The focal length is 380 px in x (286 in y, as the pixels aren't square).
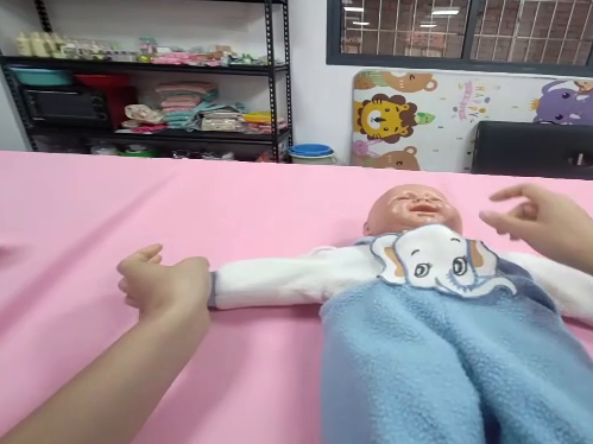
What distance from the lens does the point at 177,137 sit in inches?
98.77

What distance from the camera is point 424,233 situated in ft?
1.11

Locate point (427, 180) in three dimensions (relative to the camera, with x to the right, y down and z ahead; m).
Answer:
(0.257, -0.106, 0.712)

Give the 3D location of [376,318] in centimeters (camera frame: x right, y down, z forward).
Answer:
(6.0, 9.2, 29.3)

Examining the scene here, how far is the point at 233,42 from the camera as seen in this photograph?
212.0cm

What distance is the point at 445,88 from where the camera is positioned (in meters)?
2.04

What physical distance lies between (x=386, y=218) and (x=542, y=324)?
0.20 metres

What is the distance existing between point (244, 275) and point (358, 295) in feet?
0.42

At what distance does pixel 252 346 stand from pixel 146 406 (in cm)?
10.1

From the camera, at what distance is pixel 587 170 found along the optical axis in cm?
214.5

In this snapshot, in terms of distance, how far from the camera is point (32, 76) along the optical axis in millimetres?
2455

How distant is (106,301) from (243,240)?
0.15m

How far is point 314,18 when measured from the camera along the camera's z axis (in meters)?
1.92

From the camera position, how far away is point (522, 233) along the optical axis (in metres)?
0.27

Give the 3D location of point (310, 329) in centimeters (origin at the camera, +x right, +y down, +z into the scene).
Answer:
(1.7, 13.2, 39.1)

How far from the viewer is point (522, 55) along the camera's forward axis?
2142mm
